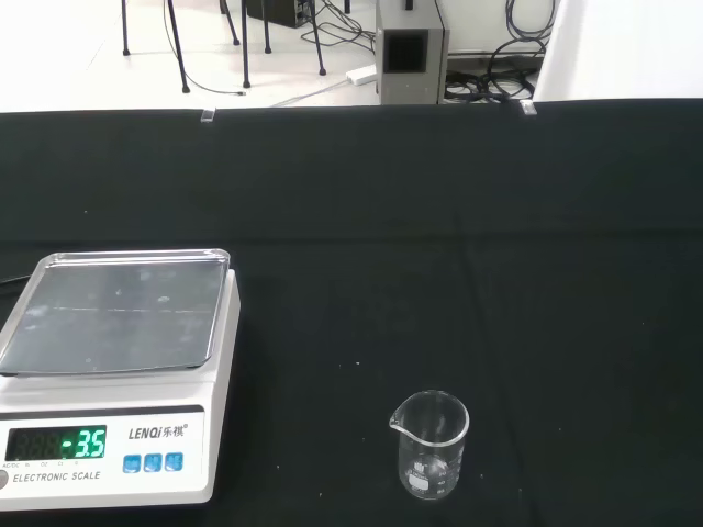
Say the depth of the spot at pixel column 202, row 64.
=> 2.80 metres.
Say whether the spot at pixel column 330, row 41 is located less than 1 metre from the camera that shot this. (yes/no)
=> No.
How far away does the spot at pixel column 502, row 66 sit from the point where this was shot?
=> 2.68 metres.
